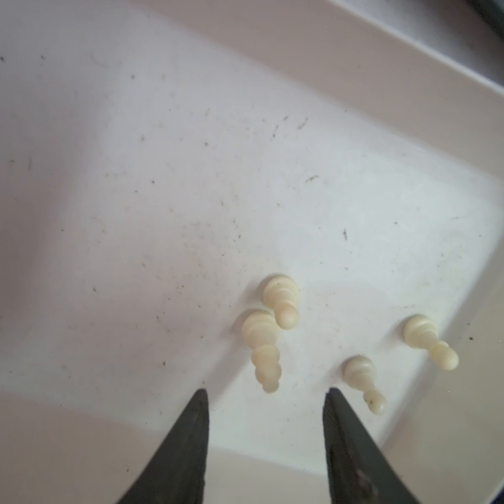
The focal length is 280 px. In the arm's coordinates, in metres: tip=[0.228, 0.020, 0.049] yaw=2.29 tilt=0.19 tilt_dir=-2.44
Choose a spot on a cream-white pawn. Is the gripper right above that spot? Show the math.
Cream-white pawn: at (420, 331)
Spot straight below the gripper: (262, 387)
Error right in the image ~ 0.073 m
Error up in the image ~ 0.005 m
Image right, in the arm's axes = (cos(yaw), sin(yaw)) = (cos(2.29), sin(2.29)) = (-0.659, 0.752)
Image up, in the arm's axes = (-sin(yaw), cos(yaw)) = (-0.752, -0.659)
Move = error right * image right + error up * image up = 0.073 * (-0.659, 0.752) + 0.005 * (-0.752, -0.659) = (-0.052, 0.052) m
New position = tip + move = (0.228, 0.020) + (-0.052, 0.052) = (0.176, 0.072) m
Length of the move = sqrt((-0.052)**2 + 0.052**2) = 0.074 m
Lined up (within 0.02 m)? 0.074 >= 0.02, so no
